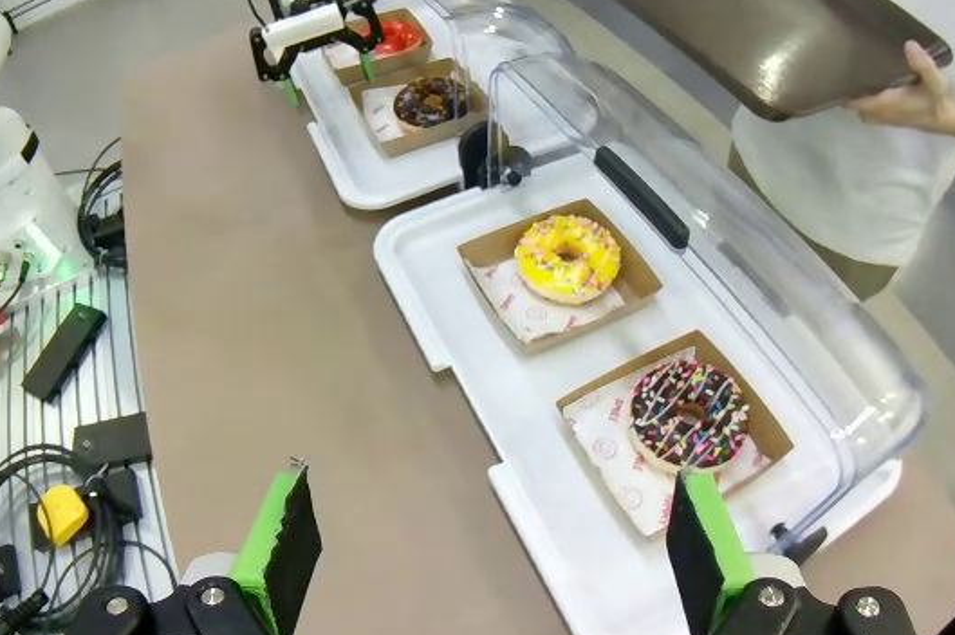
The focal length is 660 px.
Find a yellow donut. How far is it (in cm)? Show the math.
Location: (565, 255)
Opposite edges: (523, 236), (612, 281)
Size in the image = sqrt((612 - 523)^2 + (281 - 236)^2) = 100 px
Real size: about 9.1 cm
Depth = focal length * real size / size in the image = 660 * 9.1 / 100 = 60.1 cm
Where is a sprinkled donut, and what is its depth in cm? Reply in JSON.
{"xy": [690, 412], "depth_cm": 46.4}
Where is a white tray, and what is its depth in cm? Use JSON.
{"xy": [605, 574], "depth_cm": 42.9}
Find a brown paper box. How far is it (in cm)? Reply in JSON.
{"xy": [638, 282], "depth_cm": 57.0}
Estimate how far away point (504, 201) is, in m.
0.651
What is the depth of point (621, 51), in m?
2.309
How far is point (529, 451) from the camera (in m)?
0.493
